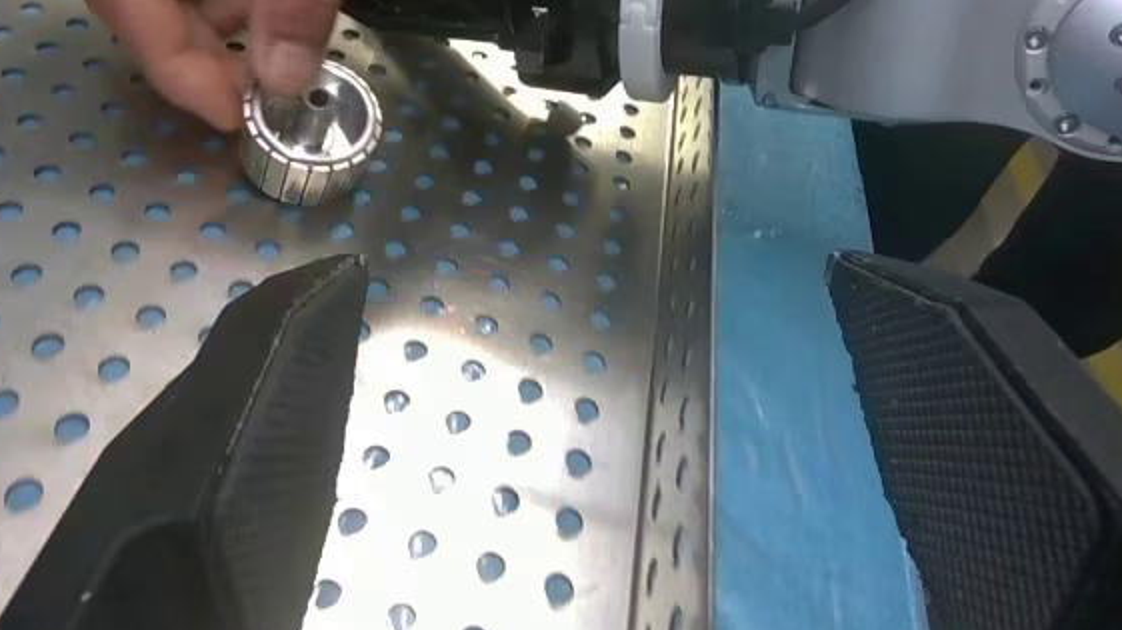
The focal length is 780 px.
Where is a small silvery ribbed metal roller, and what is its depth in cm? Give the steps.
Location: (307, 147)
Endpoints: (242, 163), (378, 111)
Apparent span = √((378 − 242)² + (163 − 111)²) = 146 px
Real span ≈ 3.9 cm
Distance = focal length × real span ÷ apparent span = 780 × 3.9 ÷ 146 = 20.8 cm
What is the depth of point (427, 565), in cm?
15.0
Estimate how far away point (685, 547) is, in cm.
14.1
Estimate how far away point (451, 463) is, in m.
0.166
